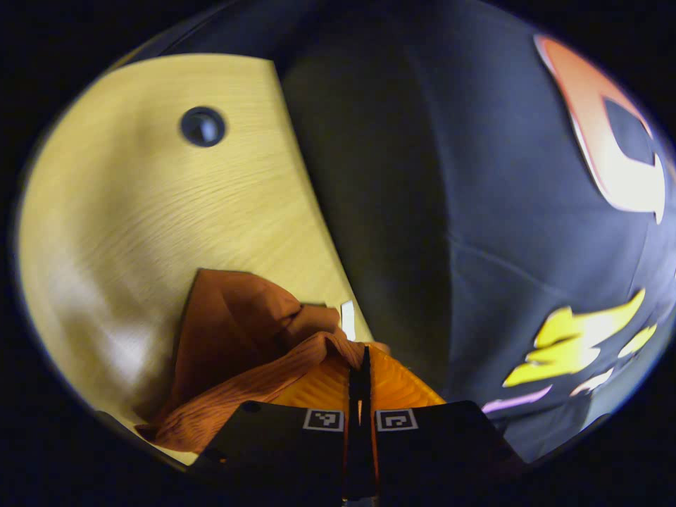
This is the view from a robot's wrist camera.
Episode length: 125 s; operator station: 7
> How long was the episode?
125 s
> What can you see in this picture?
A gripper holding an orange-brown cloth, a pale wood-look surface with a round dark hole, and a dark panel with colorful graphics.
> Please compute the straight-line distance between the spot at (378, 336) and the point at (491, 211). (Unit: centimeters) Format: JSON
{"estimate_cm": 40.7}
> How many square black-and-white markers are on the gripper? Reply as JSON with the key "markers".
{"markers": 2}
> Find the distance between the spot at (370, 94) and the camera. (Unit: centimeters) Format: JSON
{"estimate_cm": 17.1}
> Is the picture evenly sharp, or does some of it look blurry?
It is somewhat soft overall, with blurring toward the edges of the fisheye view.
